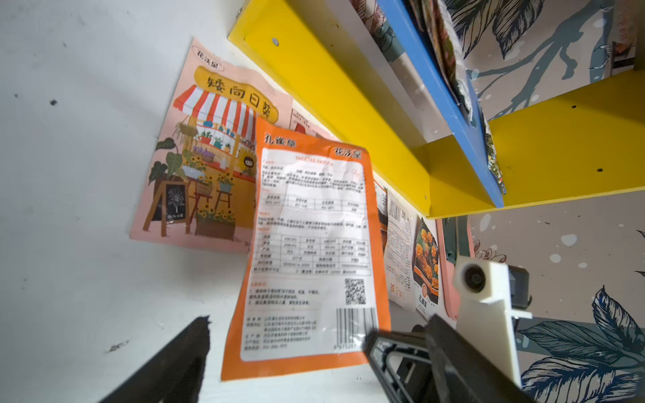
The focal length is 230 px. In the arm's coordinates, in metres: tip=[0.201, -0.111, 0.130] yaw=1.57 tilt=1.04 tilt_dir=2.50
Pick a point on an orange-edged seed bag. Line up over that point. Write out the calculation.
Orange-edged seed bag: pixel (312, 301)
Where the gripper would land: (246, 309)
Offset right in the image ≈ 0.036 m
Offset up in the image ≈ 0.002 m
Image right, in the arm's axes = (cos(yaw), sin(yaw)) = (cos(1.57), sin(1.57)) = (0.001, 1.000)
Image up, in the arm's axes = (-sin(yaw), cos(yaw)) = (-1.000, 0.001)
Move = offset right × image right + offset up × image up = 0.036 × (0.001, 1.000) + 0.002 × (-1.000, 0.001) = (-0.002, 0.036) m
New position = tip + move = (0.201, -0.111) + (-0.002, 0.036) = (0.199, -0.075) m
Length of the move = √((-0.002)² + 0.036²) = 0.036 m
Lined up already (within 0.02 m)? 0.036 ≥ 0.02, so no
